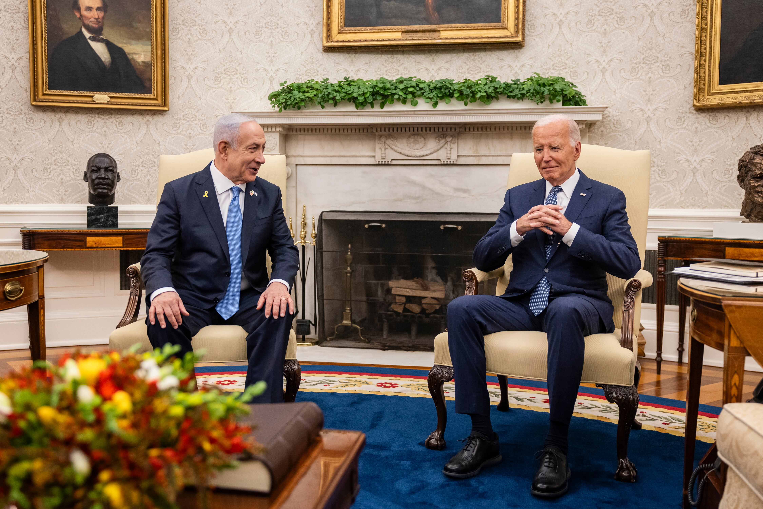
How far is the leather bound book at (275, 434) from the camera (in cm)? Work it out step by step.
Edges: (211, 484), (320, 408)
Physical size ≈ 24.9 cm
Size in pixels = √((320 − 211)² + (484 − 408)²) = 133 px
Focal length ≈ 570 px
Depth = focal length × physical size / size in pixels = 570 × 24.9 / 133 = 106.7 cm
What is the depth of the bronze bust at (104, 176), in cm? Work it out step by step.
Edges: (101, 152), (101, 205)
Physical size ≈ 36.9 cm
Size in pixels = 205 − 152 = 53 px
Depth = focal length × physical size / size in pixels = 570 × 36.9 / 53 = 396.8 cm
